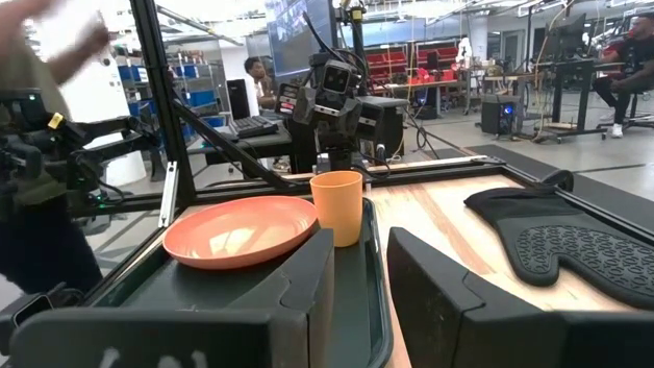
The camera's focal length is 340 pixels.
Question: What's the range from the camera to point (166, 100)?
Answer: About 67.3 cm.

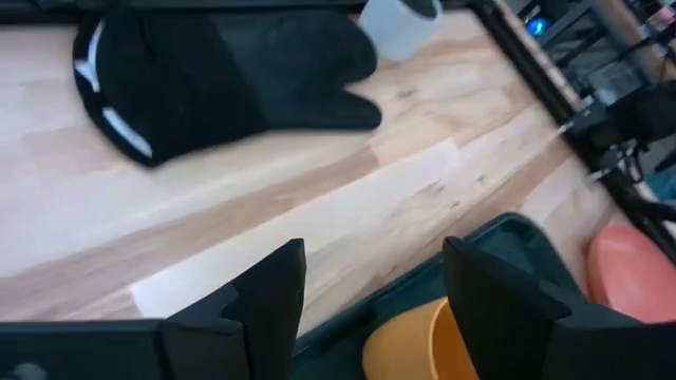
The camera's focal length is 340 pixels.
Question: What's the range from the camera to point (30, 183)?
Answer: About 23.2 cm.

